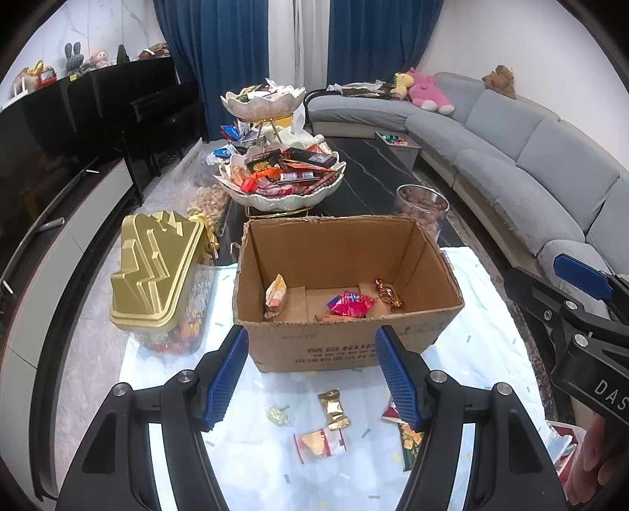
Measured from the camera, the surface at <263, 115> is 430 millimetres away.
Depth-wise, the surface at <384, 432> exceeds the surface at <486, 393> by 190 millimetres.
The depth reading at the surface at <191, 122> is 1707 millimetres.
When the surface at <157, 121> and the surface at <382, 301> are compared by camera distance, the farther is the surface at <157, 121>.
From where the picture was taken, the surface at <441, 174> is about 1274 millimetres away.
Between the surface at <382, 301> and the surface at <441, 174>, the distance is 1298 millimetres.
